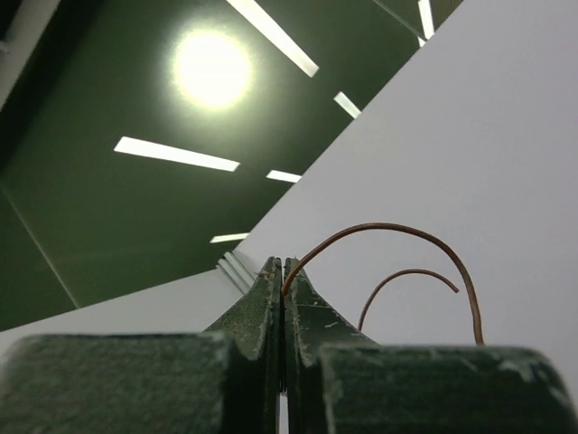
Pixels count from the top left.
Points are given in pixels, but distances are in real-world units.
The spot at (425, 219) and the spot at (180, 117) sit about 3.5 ft from each other.
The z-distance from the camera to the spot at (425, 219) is 2.2 ft.
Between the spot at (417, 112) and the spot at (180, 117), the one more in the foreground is the spot at (417, 112).
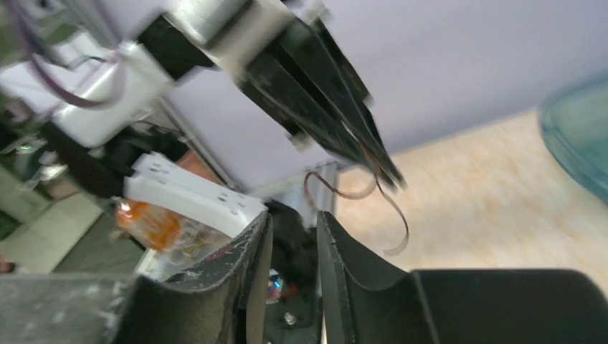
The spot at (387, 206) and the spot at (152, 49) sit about 1.5 ft from each other.
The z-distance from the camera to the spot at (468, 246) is 1.5 ft.
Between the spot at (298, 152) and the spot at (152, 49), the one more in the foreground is the spot at (152, 49).
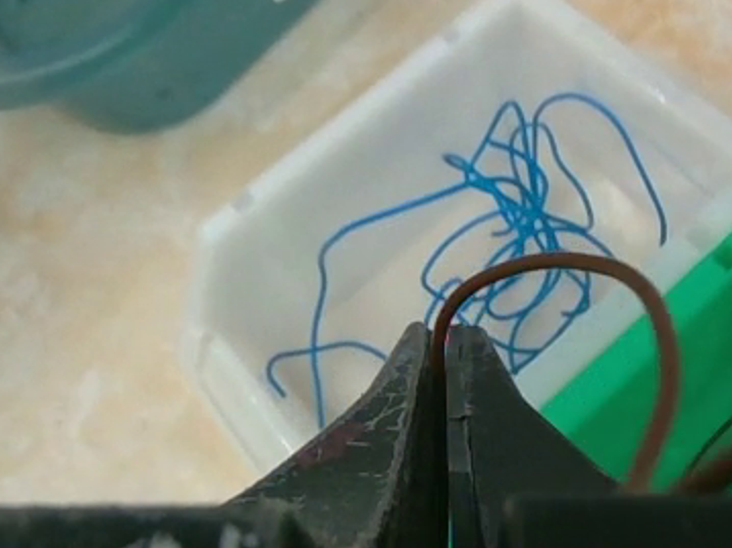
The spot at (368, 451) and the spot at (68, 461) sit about 1.0 ft from each other.
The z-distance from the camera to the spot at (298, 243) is 1.0 ft.
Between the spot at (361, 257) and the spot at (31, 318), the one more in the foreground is the spot at (361, 257).
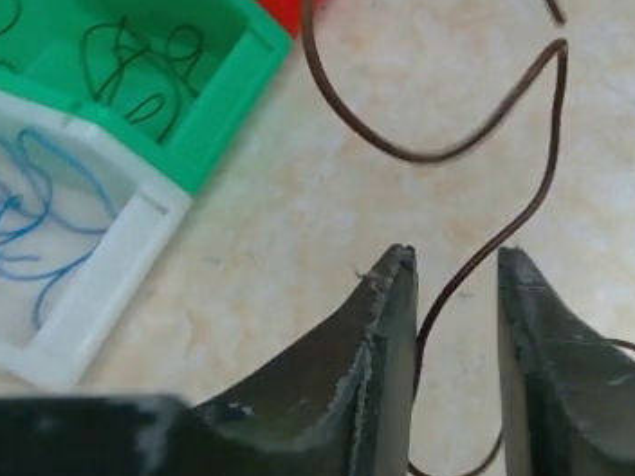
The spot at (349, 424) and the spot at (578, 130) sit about 1.4 ft from each other.
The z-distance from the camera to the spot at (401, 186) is 1.5 ft.
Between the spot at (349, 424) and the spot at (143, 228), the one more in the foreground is the spot at (349, 424).
